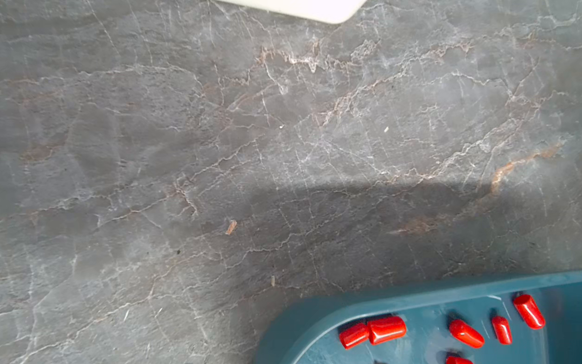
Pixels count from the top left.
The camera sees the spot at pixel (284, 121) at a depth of 0.194 meters.
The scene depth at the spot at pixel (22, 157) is 0.149 meters.
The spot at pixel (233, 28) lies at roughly 0.190 meters from the camera.
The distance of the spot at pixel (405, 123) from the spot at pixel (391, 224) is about 0.066 meters.
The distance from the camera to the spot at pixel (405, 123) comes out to 0.221 meters.
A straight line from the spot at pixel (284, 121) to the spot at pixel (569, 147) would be 0.247 meters long.
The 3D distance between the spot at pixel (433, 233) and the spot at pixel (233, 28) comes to 0.182 meters.
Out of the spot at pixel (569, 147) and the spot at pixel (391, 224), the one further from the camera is the spot at pixel (569, 147).
